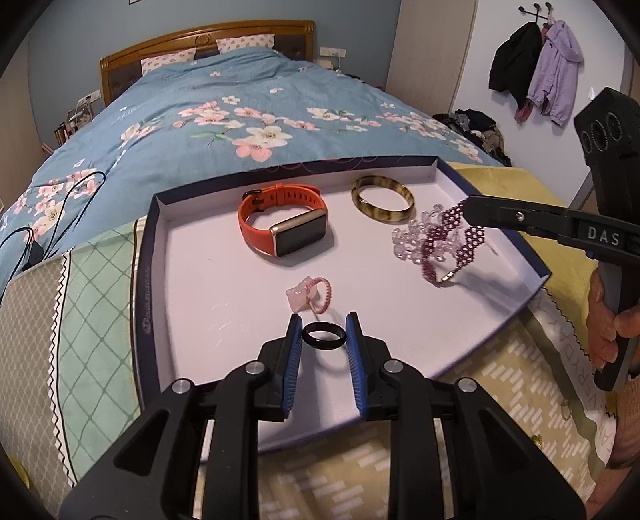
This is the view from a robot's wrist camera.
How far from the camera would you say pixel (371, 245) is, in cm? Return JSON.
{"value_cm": 18.6}
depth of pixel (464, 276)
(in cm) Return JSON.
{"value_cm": 17.6}
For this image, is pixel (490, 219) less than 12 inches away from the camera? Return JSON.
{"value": true}
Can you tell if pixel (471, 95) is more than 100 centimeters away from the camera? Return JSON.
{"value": true}
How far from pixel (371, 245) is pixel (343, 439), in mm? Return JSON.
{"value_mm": 136}
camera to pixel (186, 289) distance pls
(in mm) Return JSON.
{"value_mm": 144}
